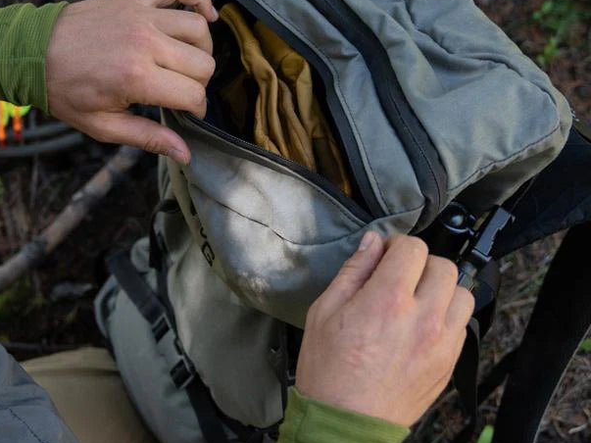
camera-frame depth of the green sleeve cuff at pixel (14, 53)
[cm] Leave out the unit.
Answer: 84.2
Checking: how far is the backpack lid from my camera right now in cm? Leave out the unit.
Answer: 79.9
